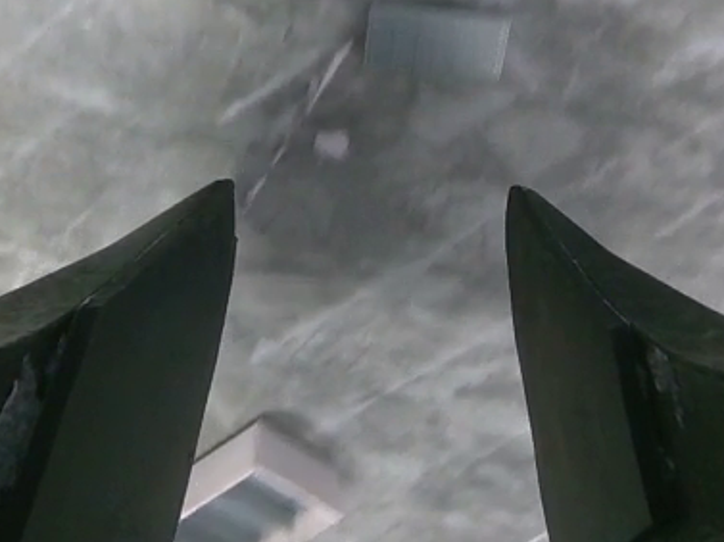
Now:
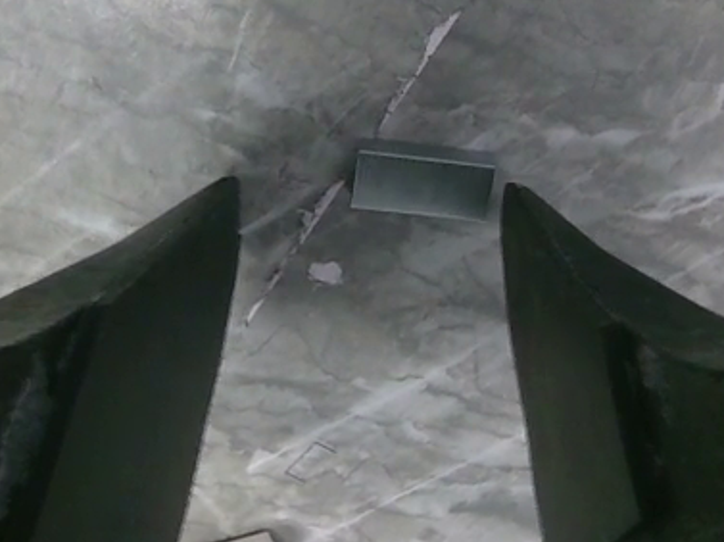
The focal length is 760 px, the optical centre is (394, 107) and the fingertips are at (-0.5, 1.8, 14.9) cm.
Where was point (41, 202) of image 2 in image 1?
[31, 74]
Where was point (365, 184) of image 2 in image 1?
[375, 49]
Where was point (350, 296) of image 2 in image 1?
[356, 170]
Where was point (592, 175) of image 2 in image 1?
[601, 35]
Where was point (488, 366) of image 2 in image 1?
[496, 239]
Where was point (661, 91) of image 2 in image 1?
out of view
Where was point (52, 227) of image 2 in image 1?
[43, 102]
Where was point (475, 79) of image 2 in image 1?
out of view
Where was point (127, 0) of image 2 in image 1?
out of view
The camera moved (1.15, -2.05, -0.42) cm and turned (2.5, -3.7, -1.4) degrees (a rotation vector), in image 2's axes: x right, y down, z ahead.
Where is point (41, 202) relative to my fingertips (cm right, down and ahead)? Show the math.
Same point in image 1: (31, 74)
Lens distortion: small
Without the rotation = (31, 74) rotated by (-2.5, 3.7, 1.4) degrees = (90, 100)
Shift in y = 100 − 202 = -102 px
Pixels from centre = 100 − 107 = -7 px
Depth = (focal length × move down − pixels from centre × move ahead) / shift = (760 × (-2.05) − (-7) × (-0.42)) / (-102) = (-1558 − 2.94) / (-102) = -1560.94 / (-102) = 15.3 cm
Right of the camera = (x − centre x) × depth / focal length = (41 − 394) × 15.3 / 760 = -7.1 cm
Down from the camera = (y − centre y) × depth / focal length = (202 − 107) × 15.3 / 760 = 1.9 cm
From the fingertips = (right, down, depth) − fingertips = (-7.1, 1.9, 15.3) − (-0.5, 1.8, 14.9) = (-6.6, 0.1, 0.4) cm
Between the fingers? no
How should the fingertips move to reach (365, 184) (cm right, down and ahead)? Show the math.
Same point in image 1: (375, 49)
Lens distortion: small
Without the rotation = (375, 49) rotated by (-2.5, 3.7, 1.4) degrees = (425, 82)
Shift in y = 82 − 184 = -102 px
Pixels from centre = 82 − 107 = -25 px
Depth = (focal length × move down − pixels from centre × move ahead) / shift = (760 × (-2.05) − (-25) × (-0.42)) / (-102) = (-1558 − 10.5) / (-102) = -1568.5 / (-102) = 15.4 cm
Right of the camera = (x − centre x) × depth / focal length = (365 − 394) × 15.4 / 760 = -0.6 cm
Down from the camera = (y − centre y) × depth / focal length = (184 − 107) × 15.4 / 760 = 1.6 cm
From the fingertips = (right, down, depth) − fingertips = (-0.6, 1.6, 15.4) − (-0.5, 1.8, 14.9) = (-0.1, -0.2, 0.5) cm
Between the fingers? maybe
